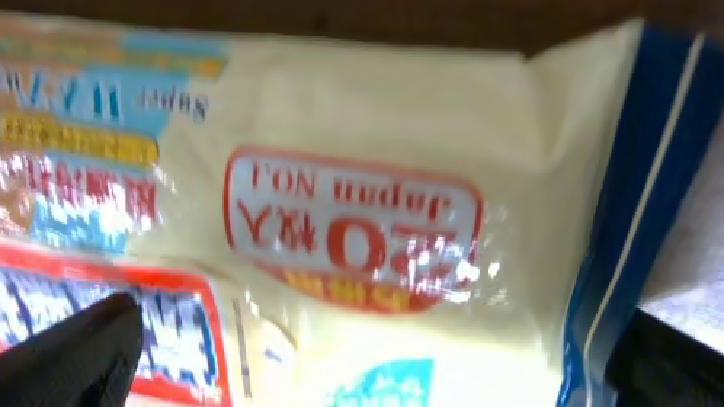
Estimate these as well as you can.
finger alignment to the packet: right by 0.1 in / up by 1.2 in
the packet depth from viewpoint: 2.9 in
